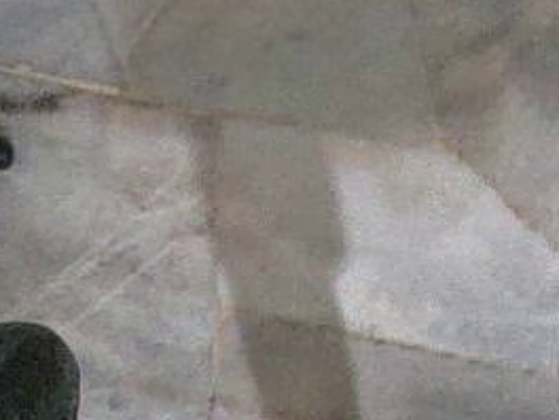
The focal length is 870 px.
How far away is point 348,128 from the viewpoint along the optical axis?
2.210 feet

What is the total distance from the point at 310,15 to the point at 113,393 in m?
0.33

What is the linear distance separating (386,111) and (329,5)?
3.76 inches

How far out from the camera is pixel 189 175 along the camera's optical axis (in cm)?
67.7

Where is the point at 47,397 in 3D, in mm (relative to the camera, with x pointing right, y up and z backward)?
(-24, -20, -88)

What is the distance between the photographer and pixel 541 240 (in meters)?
0.65

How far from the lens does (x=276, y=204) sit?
2.190ft

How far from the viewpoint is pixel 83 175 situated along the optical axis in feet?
2.25

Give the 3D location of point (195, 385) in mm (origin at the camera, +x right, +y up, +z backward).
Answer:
(-64, -134, -648)

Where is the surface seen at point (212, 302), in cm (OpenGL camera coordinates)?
(-5.1, -7.1, -65.8)

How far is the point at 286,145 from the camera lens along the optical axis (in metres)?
0.68

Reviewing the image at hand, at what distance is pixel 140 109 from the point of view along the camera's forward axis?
0.69 m

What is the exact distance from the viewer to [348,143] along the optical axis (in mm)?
671

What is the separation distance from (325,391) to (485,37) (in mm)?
299

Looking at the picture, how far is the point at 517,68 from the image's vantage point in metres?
0.67

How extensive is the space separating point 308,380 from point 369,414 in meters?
0.05

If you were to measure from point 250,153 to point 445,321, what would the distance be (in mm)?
197

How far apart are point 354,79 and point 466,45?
0.09m
